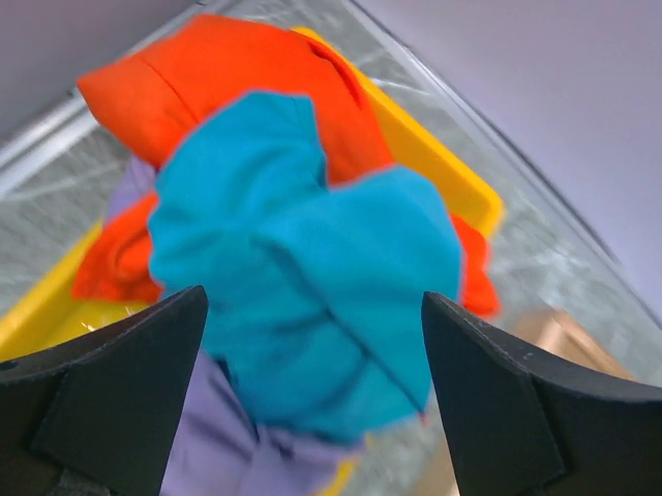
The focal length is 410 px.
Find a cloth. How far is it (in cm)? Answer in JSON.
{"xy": [316, 273], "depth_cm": 19.8}
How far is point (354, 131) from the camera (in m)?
0.315
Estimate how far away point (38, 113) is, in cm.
33.9
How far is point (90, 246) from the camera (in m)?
0.244
